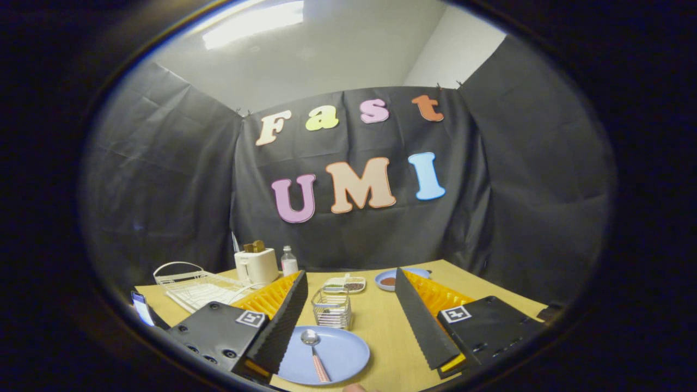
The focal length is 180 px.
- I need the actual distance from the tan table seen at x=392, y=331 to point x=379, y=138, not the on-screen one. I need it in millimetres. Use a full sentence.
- The direct distance between the tan table seen at x=392, y=331 and point x=379, y=138 works out to 1058 mm.
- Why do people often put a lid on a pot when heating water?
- A lid keeps heat and steam in, so the water boils sooner.
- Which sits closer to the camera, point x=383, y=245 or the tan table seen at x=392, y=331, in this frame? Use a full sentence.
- Looking at point x=383, y=245 and the tan table seen at x=392, y=331, the camera sits closer to the tan table seen at x=392, y=331.
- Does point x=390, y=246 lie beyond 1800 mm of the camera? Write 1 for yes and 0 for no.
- 0
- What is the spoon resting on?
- The spoon is resting on a blue plate.
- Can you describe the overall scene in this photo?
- A two-jawed gripper reaches over a light wooden table holding dishes, a wire basket, a bottle and other household items. Black cloth hangs around the table, with large colourful letters on the back. The view is a round fisheye image with dark edges.
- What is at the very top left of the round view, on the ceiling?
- It is a bright ceiling light.
